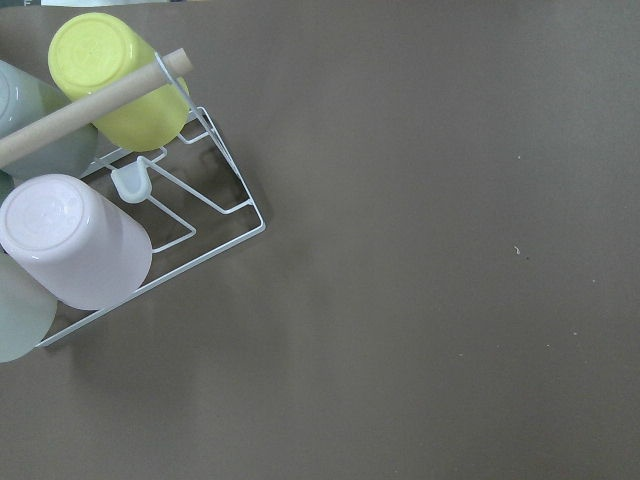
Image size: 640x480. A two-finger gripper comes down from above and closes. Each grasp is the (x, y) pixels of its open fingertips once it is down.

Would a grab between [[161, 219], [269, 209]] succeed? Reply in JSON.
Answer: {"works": false, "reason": "finger_hits_object"}

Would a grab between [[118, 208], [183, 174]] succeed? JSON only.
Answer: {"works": true}

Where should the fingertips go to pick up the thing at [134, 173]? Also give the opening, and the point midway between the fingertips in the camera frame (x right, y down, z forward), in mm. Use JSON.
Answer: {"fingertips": [[96, 189], [202, 182]], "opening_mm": 68, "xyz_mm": [-109, -36, 297]}

